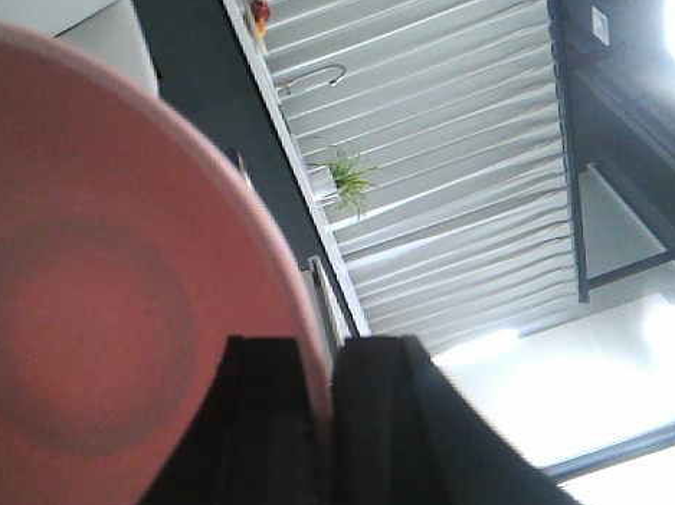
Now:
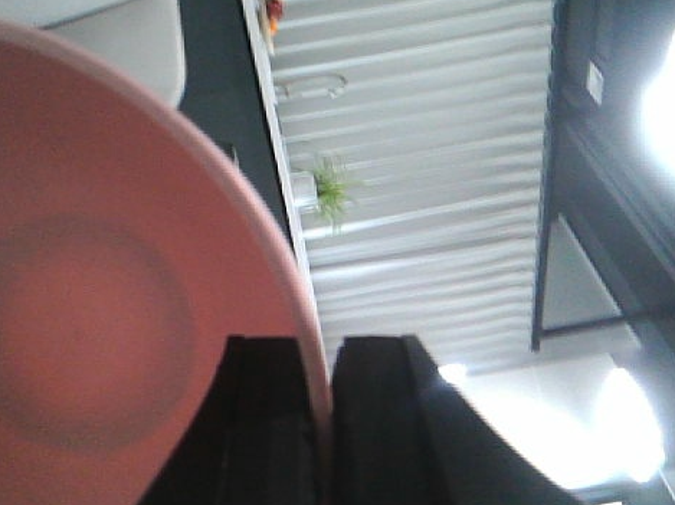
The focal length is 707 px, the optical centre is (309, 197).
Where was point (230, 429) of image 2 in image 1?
on the gripper
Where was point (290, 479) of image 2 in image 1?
on the gripper
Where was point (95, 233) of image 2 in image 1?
moved
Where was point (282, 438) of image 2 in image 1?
on the gripper
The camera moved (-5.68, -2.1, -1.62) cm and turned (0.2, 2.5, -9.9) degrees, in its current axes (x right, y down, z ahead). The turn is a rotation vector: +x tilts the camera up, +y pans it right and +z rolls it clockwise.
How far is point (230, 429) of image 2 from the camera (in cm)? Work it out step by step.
Match in image 1: it moves with the camera, so can't triangulate
Depth ≈ 9.2 cm
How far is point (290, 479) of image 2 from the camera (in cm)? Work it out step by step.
Match in image 1: it moves with the camera, so can't triangulate
Depth ≈ 8.4 cm
